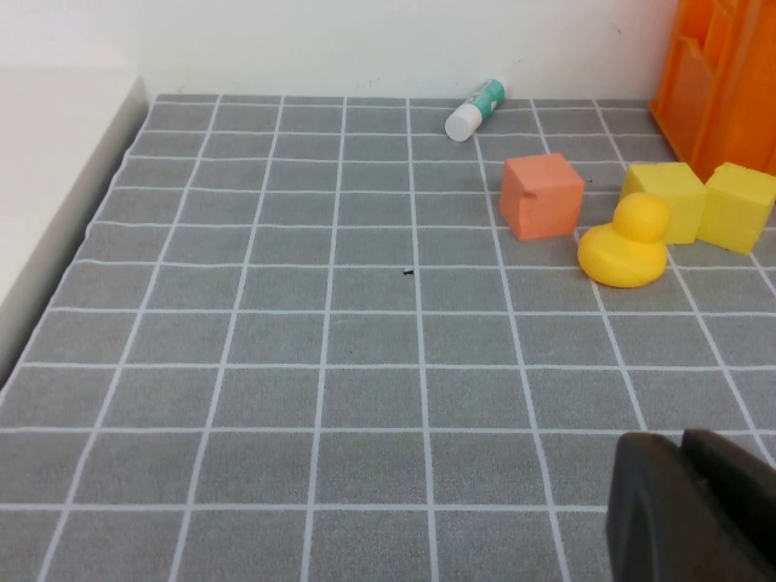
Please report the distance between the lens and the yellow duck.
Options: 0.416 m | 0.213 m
0.416 m
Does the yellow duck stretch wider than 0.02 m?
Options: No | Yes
Yes
